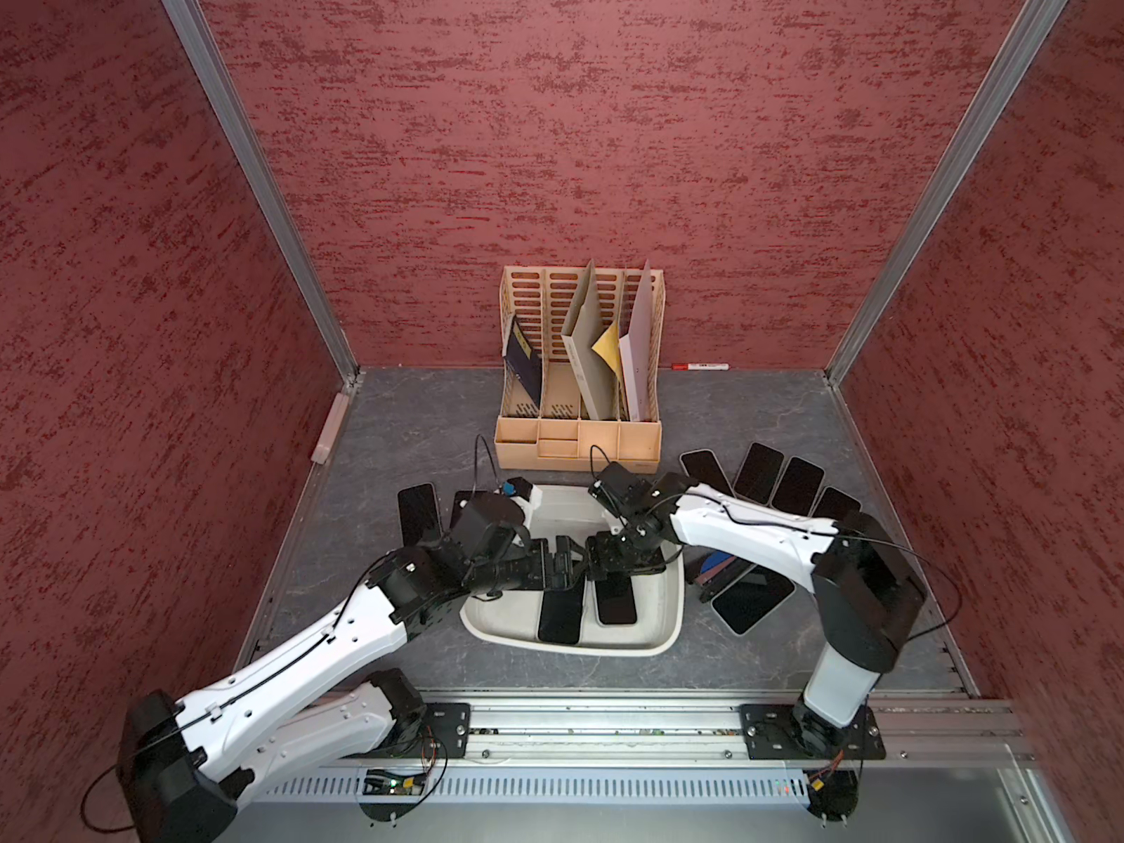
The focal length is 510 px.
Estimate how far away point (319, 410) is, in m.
1.13
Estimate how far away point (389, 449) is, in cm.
108.0
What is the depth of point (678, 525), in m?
0.61
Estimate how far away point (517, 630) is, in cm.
84.9
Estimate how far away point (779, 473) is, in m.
1.04
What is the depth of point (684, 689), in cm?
80.4
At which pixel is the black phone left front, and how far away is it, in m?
(419, 504), 0.997 m
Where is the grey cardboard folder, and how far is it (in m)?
(600, 381), 1.029 m
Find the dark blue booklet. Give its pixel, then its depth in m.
(523, 357), 1.138 m
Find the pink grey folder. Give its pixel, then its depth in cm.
(636, 383), 95.9 cm
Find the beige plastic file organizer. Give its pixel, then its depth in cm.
(582, 350), 91.6 cm
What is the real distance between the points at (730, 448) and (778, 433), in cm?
12.2
